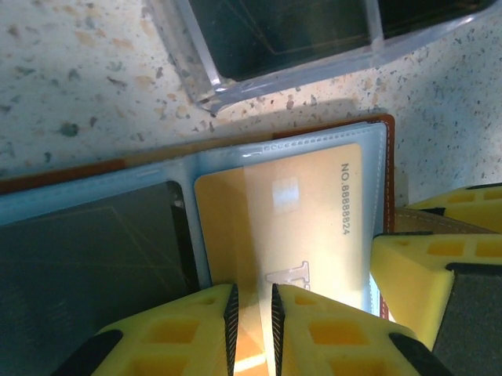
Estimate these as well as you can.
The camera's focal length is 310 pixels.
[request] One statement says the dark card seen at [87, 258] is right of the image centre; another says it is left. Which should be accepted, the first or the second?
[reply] The second.
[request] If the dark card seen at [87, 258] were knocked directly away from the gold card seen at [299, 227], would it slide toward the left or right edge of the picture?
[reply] Left.
